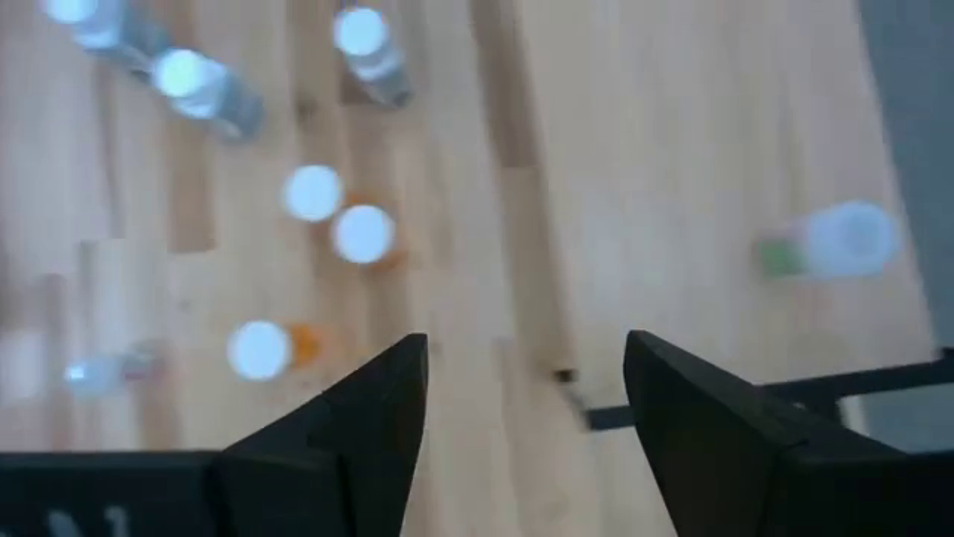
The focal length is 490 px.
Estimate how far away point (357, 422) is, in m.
0.066
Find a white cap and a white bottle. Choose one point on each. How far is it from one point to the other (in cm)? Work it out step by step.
White cap: at (362, 236), depth: about 37.2 cm
White bottle: at (117, 32), depth: about 40.7 cm
Gap across the image: about 28.0 cm
Depth gap = 40.7 - 37.2 = 3.5 cm
Distance = sqrt(gap across the image^2 + depth gap^2) = sqrt(28.0^2 + 3.5^2) = 28.2 cm
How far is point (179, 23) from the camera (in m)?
0.472
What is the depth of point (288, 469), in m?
0.047
